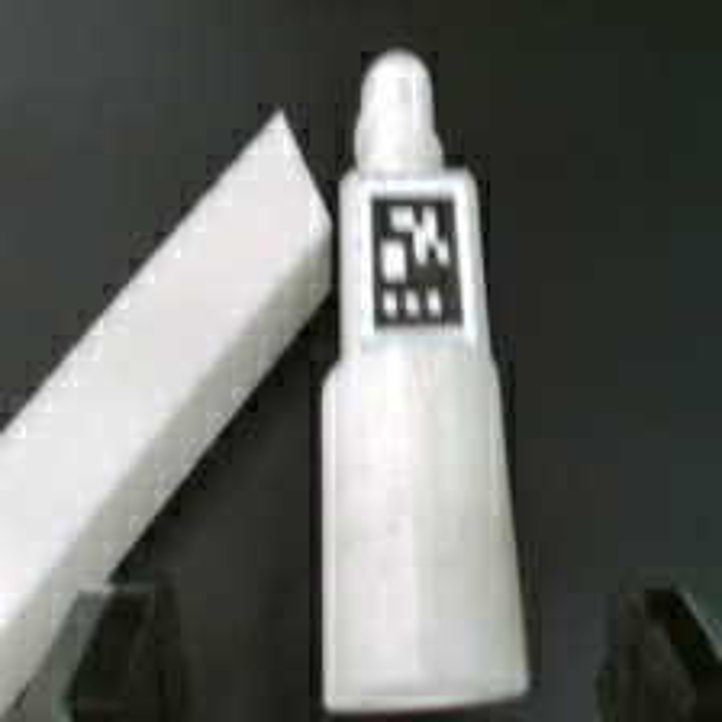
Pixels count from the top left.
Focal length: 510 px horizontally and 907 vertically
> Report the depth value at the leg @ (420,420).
0.103 m
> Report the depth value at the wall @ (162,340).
0.112 m
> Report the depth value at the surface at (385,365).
0.106 m
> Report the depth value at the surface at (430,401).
0.104 m
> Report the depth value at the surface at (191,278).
0.114 m
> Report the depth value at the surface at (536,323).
0.152 m
